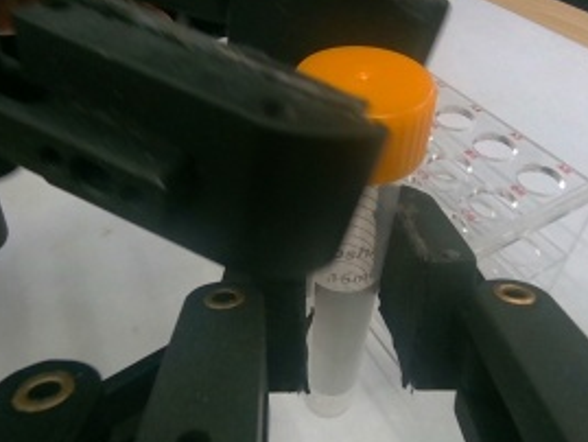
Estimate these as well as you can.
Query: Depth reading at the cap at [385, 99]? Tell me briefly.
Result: Looks like 6.4 cm.
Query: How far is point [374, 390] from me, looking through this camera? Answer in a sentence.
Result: That's 19.4 cm.
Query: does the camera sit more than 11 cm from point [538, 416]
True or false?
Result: false
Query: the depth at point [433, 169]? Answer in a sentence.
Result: It's roughly 18.3 cm from the lens.
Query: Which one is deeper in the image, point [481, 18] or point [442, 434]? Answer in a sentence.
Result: Point [481, 18] is deeper.
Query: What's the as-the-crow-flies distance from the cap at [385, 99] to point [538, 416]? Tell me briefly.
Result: Roughly 4.2 cm.
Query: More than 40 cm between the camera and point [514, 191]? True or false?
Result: false
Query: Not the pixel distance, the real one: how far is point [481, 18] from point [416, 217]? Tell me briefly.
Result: Straight line: 41.3 cm.
